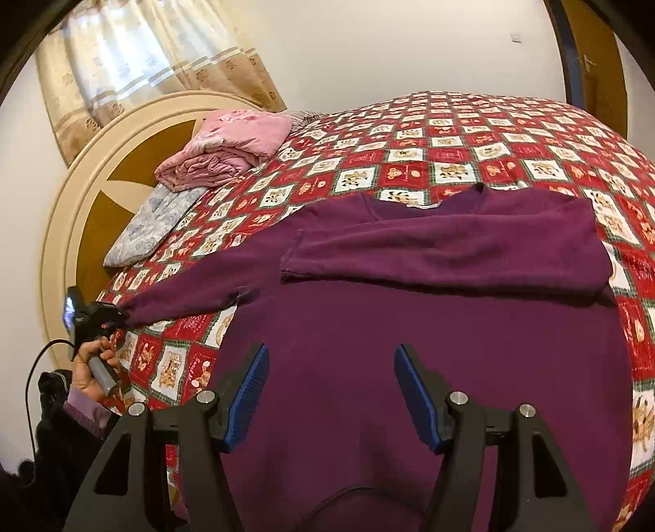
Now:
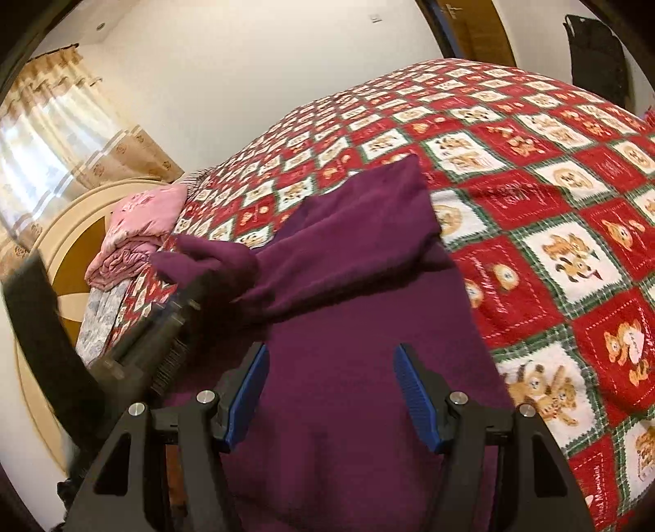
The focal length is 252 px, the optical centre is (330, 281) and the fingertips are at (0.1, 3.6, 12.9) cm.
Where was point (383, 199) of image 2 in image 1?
[563, 224]
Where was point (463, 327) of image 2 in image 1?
[612, 357]
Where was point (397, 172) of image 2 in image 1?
[575, 207]
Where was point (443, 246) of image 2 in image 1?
[611, 288]
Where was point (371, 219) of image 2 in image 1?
[553, 237]
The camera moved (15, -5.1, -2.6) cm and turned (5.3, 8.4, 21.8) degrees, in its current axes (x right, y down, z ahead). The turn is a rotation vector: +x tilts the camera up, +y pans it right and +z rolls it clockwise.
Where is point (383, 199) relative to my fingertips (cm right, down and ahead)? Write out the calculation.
Same point in image 1: (563, 224)
Lens distortion: too large to triangulate
Depth by eye ≈ 27.2 cm
Right of the camera ≈ 6.0 cm
Down from the camera ≈ -9.3 cm
Offset = (right, down, depth) - fingertips = (6.0, -9.3, 27.2) - (0.1, 3.6, 12.9) = (5.9, -12.9, 14.3) cm
If I closed now, would that point be between the fingertips? no
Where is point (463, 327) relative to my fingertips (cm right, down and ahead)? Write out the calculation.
Same point in image 1: (612, 357)
Lens distortion: too large to triangulate
Depth by eye ≈ 15.0 cm
Right of the camera ≈ 8.9 cm
Down from the camera ≈ 3.1 cm
Offset = (right, down, depth) - fingertips = (8.9, 3.1, 15.0) - (0.1, 3.6, 12.9) = (8.8, -0.5, 2.1) cm
If I closed now, would that point be between the fingertips? no
